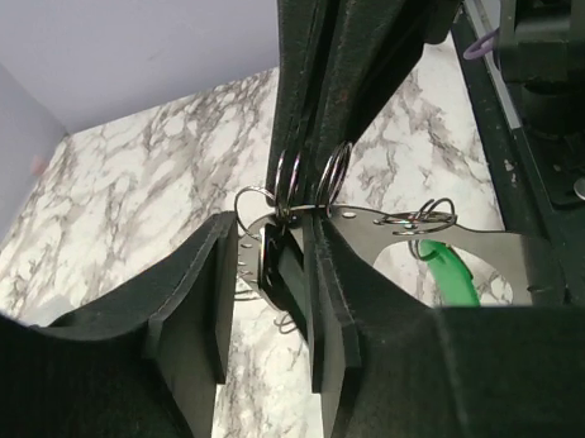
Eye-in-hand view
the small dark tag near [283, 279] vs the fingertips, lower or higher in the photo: lower
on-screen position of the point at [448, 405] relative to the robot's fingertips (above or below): below
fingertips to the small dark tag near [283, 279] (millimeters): 16
